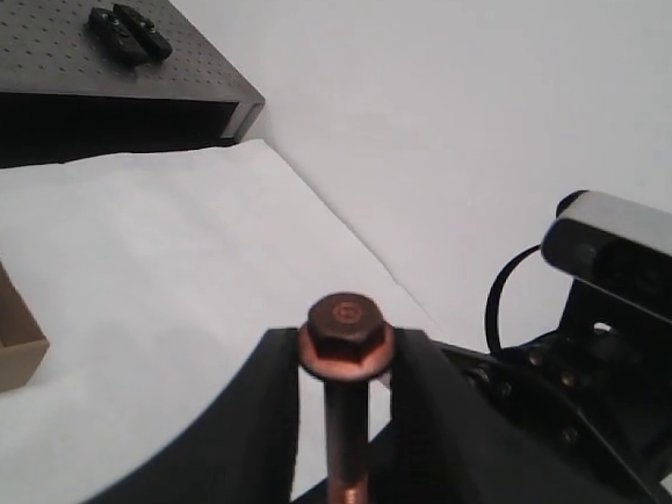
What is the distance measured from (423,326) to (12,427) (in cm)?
53.3

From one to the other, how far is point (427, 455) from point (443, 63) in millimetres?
723

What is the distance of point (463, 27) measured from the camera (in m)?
0.715

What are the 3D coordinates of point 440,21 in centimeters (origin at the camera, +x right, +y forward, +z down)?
(13.5, 72.7, -29.8)

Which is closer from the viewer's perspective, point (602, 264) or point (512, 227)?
point (602, 264)

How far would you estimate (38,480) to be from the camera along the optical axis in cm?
37.9

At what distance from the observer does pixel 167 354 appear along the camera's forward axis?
1.667 feet

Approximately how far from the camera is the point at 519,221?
0.744 m

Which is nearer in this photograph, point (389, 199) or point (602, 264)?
point (602, 264)

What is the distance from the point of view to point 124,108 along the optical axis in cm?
66.8

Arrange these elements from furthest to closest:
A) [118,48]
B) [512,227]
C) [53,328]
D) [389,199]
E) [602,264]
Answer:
1. [389,199]
2. [512,227]
3. [118,48]
4. [53,328]
5. [602,264]

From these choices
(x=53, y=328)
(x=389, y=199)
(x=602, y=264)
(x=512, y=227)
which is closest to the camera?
(x=602, y=264)

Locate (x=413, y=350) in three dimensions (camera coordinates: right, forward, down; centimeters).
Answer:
(1.4, 10.4, 1.8)

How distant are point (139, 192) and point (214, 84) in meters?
0.258

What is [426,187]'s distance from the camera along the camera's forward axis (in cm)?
79.7

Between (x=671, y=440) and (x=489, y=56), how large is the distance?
23.52 inches

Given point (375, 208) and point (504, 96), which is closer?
point (504, 96)

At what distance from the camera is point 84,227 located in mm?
550

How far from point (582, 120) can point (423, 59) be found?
0.216 metres

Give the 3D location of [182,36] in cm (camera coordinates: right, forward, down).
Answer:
(-23.6, 87.0, -33.2)

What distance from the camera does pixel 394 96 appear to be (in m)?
0.785

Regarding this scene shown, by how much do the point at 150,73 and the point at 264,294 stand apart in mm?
326

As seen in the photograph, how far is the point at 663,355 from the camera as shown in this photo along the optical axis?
0.692ft
